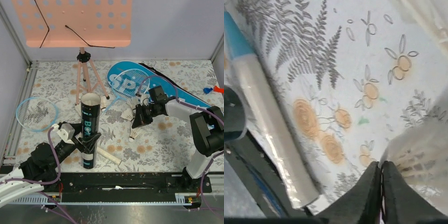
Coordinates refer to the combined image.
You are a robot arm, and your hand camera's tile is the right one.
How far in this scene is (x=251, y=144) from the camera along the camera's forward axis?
40.8 centimetres

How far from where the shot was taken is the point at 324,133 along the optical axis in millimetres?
264

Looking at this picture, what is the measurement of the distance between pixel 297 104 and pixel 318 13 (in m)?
0.094

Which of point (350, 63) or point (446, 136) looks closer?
point (446, 136)

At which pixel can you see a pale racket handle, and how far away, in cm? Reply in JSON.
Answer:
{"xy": [268, 121], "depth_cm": 29.8}

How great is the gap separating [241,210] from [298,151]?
0.313 m

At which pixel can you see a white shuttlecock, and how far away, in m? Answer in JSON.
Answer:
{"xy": [438, 161], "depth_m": 0.161}

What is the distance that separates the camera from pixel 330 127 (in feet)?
0.829

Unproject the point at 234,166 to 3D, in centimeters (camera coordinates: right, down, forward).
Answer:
(-16.2, 9.0, 49.3)

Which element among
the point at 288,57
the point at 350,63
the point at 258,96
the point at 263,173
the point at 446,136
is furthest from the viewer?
the point at 263,173

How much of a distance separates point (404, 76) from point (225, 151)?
40.3cm

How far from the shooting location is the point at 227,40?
307mm

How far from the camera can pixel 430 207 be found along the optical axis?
8.1cm

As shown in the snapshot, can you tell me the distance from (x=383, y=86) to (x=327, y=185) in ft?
0.454

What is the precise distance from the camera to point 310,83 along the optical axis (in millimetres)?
256

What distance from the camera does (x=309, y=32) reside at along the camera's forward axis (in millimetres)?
236

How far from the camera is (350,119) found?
22.9 centimetres

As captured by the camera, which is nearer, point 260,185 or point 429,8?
point 429,8

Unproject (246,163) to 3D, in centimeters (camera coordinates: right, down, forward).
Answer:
(-12.9, 7.7, 44.4)
